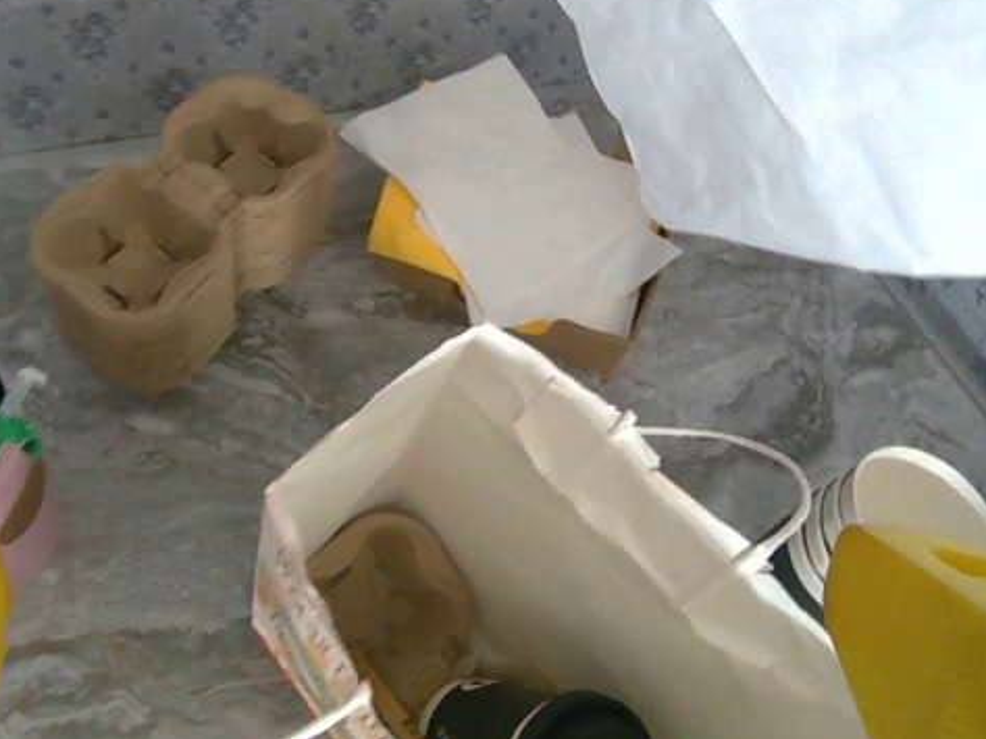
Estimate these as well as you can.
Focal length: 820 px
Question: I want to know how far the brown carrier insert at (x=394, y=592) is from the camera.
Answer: 0.496 m.

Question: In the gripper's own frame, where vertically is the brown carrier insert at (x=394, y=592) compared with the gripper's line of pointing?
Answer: 0.319 m down.

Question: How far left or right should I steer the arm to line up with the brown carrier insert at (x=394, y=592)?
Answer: 0.009 m left.

